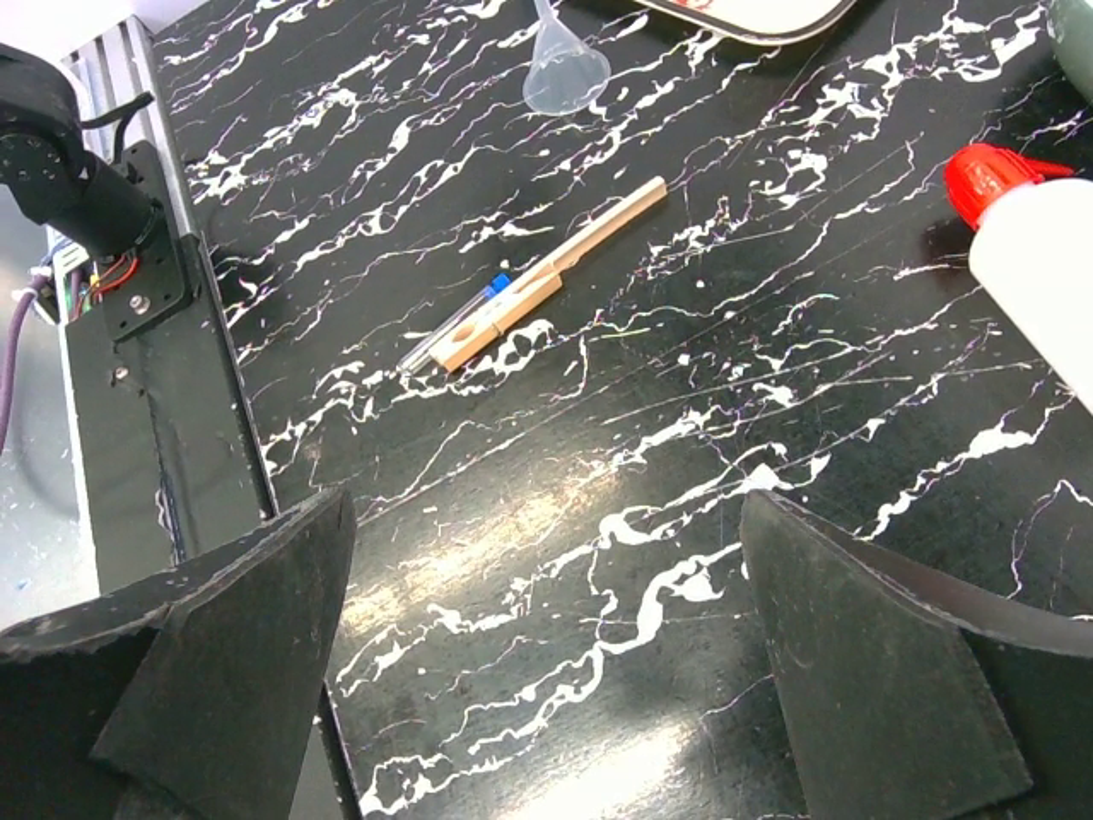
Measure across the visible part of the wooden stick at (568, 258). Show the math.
True span: about 17.6 cm
Edges: (438, 362), (664, 183)
Apparent span = sqrt((664 - 438)^2 + (362 - 183)^2) = 288 px
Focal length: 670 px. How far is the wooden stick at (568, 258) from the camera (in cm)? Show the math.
Distance from the camera = focal length * true span / apparent span = 670 * 17.6 / 288 = 40.9 cm
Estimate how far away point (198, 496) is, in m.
0.426
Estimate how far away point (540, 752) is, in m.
0.317
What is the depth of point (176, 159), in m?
0.569
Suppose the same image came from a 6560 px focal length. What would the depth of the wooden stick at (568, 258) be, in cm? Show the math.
Distance from the camera = focal length * true span / apparent span = 6560 * 17.6 / 288 = 400.9 cm
